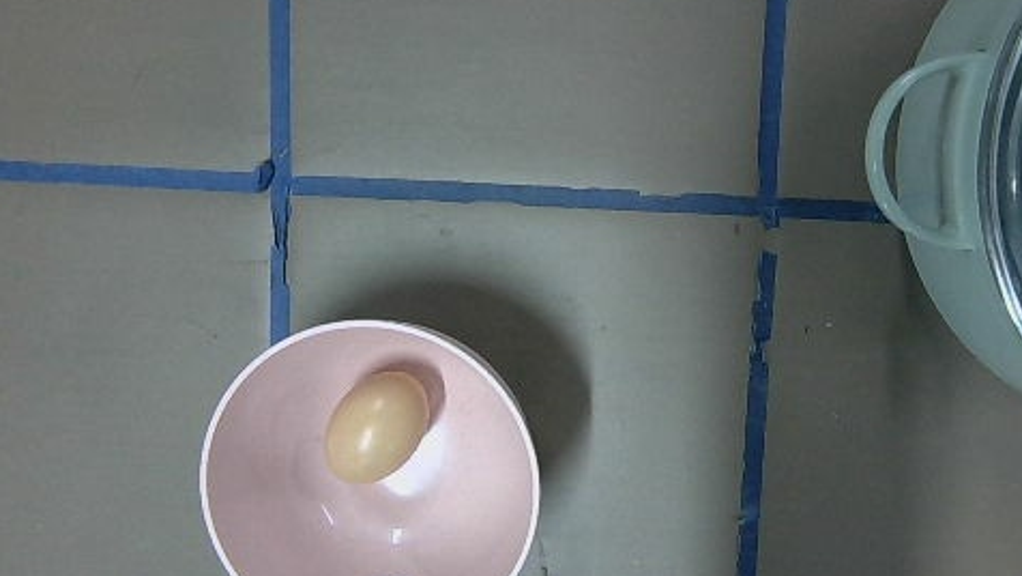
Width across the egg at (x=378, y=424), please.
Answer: 5.5cm.
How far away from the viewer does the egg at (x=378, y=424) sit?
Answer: 46.1cm.
